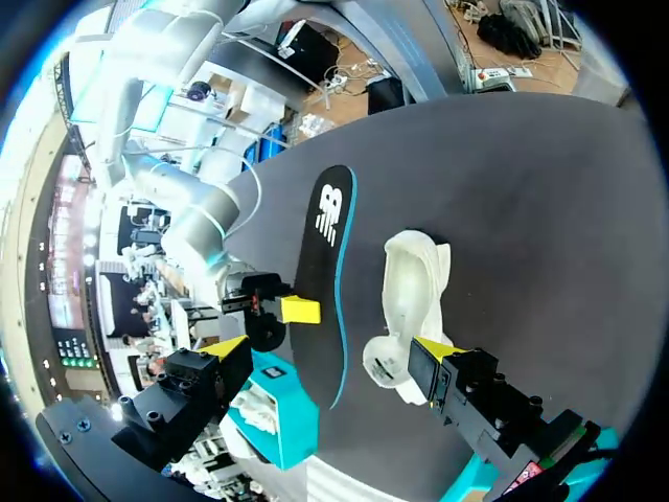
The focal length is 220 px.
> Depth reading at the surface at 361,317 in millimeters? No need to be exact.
The depth is 437 mm.
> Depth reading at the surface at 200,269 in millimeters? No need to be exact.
The depth is 362 mm.
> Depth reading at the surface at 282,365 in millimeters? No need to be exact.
The depth is 554 mm.
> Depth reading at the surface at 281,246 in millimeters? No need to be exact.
The depth is 614 mm.
